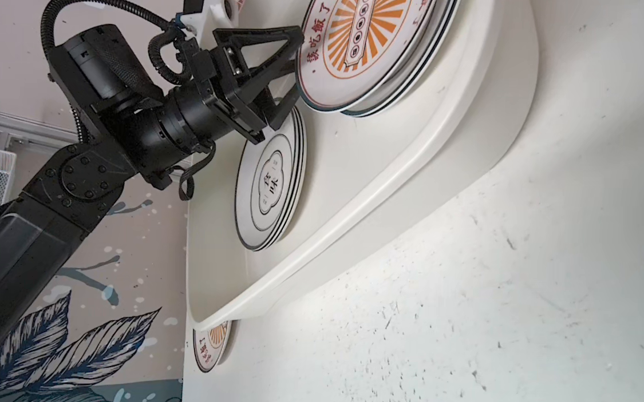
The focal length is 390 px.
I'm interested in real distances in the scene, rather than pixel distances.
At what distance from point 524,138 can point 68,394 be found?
84.3 cm

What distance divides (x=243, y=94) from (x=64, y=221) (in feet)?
0.590

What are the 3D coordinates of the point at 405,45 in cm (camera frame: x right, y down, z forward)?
(6.7, -11.2, 30.4)

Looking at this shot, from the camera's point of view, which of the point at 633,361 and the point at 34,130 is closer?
the point at 633,361

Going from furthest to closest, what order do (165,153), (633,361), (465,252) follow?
(165,153)
(465,252)
(633,361)

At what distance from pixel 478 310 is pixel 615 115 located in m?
0.128

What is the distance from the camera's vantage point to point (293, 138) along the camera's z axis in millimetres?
463

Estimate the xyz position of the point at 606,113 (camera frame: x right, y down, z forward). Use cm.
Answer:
(15.1, -4.3, 19.3)

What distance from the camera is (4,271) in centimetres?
32.7

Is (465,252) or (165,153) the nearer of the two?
(465,252)

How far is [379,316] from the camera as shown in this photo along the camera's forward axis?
0.314m

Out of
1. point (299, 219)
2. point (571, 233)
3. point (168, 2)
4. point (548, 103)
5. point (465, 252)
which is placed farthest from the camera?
point (168, 2)

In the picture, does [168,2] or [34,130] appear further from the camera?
[34,130]

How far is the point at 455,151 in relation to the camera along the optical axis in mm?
195

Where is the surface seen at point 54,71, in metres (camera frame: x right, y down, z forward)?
(-0.227, -0.102, 0.367)

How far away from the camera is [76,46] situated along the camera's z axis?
36.8 centimetres

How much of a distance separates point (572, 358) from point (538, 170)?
0.100 meters

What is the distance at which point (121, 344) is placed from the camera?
0.796 m

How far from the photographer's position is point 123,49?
1.267 feet

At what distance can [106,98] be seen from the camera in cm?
37.7

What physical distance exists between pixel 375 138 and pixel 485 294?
173 millimetres

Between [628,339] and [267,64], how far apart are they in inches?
12.95

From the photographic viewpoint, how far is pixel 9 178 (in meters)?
0.733
